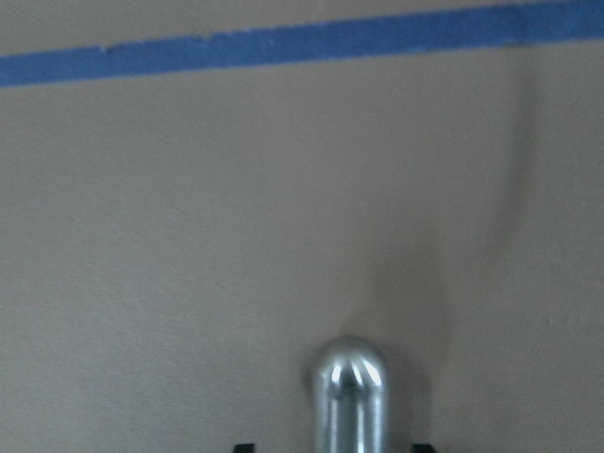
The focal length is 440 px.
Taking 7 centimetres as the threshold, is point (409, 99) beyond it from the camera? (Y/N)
Y
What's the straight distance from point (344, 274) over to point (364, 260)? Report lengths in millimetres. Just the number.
8
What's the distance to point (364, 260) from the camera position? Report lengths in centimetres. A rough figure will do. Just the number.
14
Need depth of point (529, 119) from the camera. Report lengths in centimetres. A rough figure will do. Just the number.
12
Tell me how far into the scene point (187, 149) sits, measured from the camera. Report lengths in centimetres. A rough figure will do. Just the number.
14
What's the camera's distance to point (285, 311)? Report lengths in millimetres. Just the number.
151
